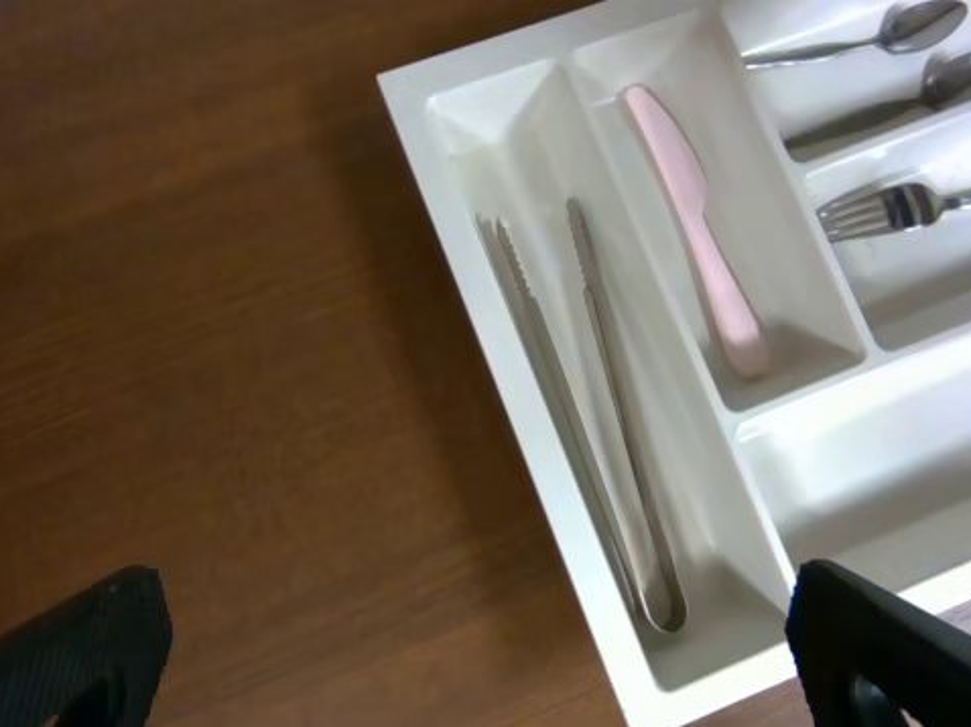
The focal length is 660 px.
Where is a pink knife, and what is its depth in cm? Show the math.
Location: (665, 139)
Opposite edges: (646, 90), (758, 375)
Size in pixels = √((758 - 646)² + (375 - 90)²) = 306 px
Real size ≈ 17.2 cm
Depth = focal length · real size / size in pixels = 660 · 17.2 / 306 = 37.1 cm
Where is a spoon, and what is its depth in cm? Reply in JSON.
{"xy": [898, 39], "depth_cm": 38.6}
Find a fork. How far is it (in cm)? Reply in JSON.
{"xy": [902, 206], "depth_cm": 36.2}
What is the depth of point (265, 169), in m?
0.369
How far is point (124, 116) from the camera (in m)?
0.371
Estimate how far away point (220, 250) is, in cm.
36.2
